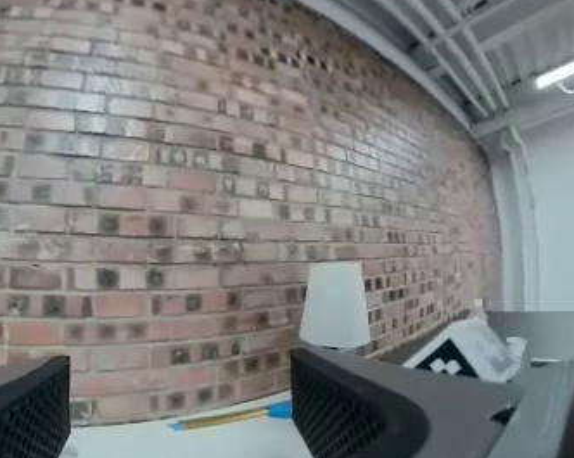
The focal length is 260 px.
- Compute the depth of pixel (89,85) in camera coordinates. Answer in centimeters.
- 46 cm.
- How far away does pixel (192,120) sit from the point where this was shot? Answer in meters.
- 0.64 m.
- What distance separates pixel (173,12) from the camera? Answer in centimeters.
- 65 cm.
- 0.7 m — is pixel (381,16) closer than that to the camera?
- No.
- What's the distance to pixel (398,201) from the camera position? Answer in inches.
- 51 in.
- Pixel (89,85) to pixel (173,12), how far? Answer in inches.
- 17 in.
